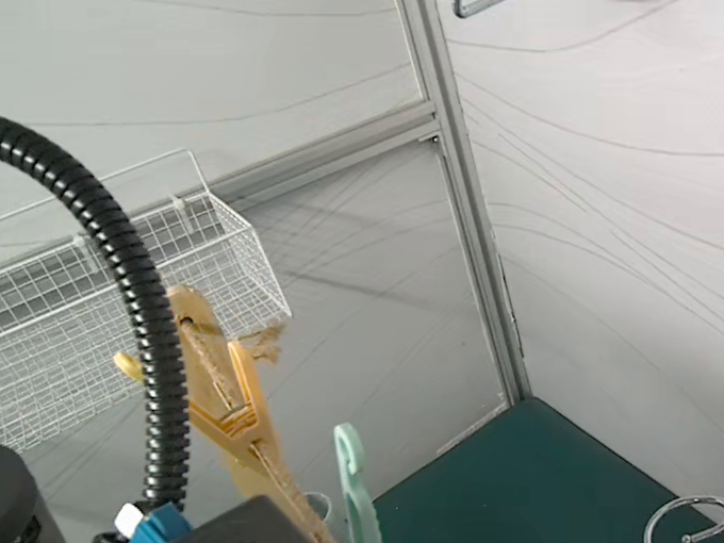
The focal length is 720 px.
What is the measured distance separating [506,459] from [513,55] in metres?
0.462

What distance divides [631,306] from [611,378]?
0.123m

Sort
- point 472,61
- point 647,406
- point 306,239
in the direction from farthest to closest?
point 306,239
point 472,61
point 647,406

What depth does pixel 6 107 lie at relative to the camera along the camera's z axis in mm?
708

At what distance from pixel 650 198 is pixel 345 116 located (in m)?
0.352

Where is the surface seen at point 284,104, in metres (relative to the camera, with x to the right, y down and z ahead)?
(-0.064, -0.150, 0.794)

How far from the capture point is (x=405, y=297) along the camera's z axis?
2.953ft

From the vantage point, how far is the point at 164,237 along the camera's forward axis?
0.766 metres

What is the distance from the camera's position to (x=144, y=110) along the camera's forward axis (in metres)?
0.748

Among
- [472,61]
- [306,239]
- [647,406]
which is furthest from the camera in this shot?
[306,239]

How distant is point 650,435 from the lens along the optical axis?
0.740 metres

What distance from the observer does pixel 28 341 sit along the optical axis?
2.415 feet

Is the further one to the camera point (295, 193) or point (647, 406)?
point (295, 193)

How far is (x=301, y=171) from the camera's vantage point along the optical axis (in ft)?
2.646

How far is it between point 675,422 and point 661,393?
0.032 meters

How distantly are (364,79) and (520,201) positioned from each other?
202mm

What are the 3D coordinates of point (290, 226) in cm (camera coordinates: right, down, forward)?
(-6.5, -4.1, 82.5)

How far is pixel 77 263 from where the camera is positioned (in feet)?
2.446

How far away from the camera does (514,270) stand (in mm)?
885

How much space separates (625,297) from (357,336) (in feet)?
1.094

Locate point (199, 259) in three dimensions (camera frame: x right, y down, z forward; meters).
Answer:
(-0.145, -0.006, 0.770)

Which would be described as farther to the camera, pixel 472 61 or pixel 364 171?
pixel 364 171
